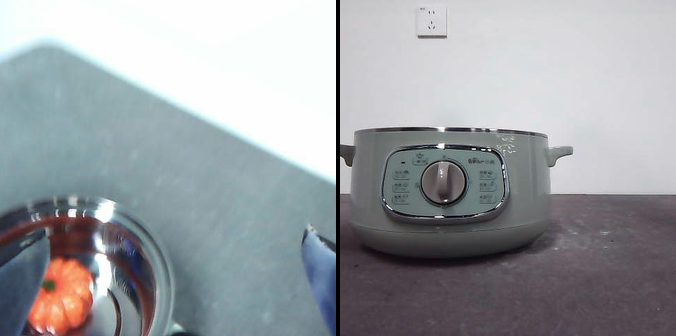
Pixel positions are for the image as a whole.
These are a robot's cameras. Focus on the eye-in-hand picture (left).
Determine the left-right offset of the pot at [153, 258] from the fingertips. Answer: 2.5 centimetres left or so.
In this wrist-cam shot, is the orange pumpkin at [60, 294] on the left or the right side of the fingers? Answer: Should be left.
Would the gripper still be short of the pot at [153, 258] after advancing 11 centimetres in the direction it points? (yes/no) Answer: Yes
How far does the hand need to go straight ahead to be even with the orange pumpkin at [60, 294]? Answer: Roughly 20.1 centimetres.
